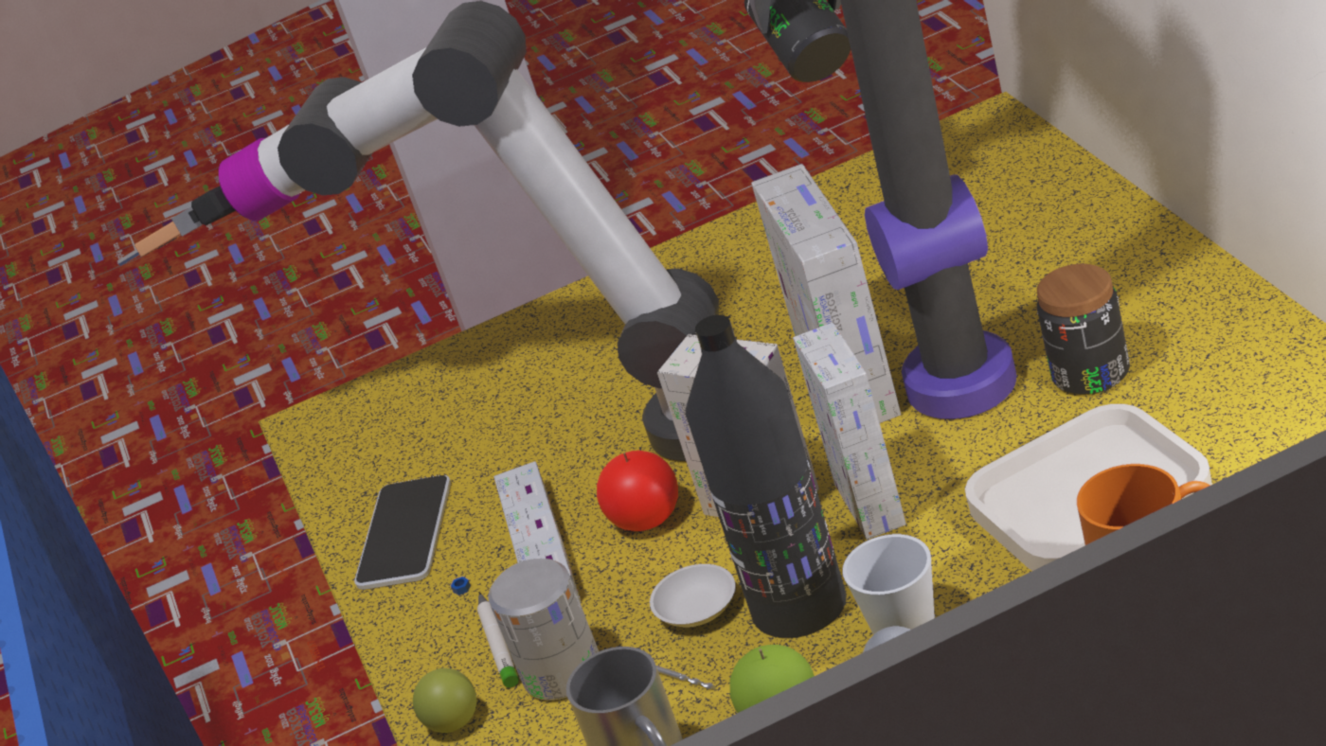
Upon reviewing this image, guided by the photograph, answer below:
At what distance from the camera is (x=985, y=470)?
2036 millimetres

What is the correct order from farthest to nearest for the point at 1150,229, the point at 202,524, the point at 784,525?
the point at 202,524 > the point at 1150,229 > the point at 784,525

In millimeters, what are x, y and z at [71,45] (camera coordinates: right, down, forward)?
(-1304, -721, 4881)

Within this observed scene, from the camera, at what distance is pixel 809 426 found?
2201 millimetres

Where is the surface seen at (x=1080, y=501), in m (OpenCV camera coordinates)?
(0.348, 0.107, 1.847)

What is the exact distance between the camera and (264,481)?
11.677 ft

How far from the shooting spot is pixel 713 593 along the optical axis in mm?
2026

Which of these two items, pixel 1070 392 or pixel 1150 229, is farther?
pixel 1150 229

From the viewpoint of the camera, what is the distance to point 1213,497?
1289 millimetres

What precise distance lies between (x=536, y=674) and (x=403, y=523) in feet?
1.125

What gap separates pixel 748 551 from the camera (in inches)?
74.98

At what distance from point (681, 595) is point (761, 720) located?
0.797 metres

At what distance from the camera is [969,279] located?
210.3 centimetres

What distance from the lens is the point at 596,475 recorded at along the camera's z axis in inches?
87.77

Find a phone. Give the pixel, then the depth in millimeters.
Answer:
[403, 532], 2224 millimeters

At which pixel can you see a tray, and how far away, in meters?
[1054,474], 2.035 meters

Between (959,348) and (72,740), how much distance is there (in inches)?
35.51

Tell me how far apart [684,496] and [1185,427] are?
0.482 metres

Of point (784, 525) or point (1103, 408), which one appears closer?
point (784, 525)
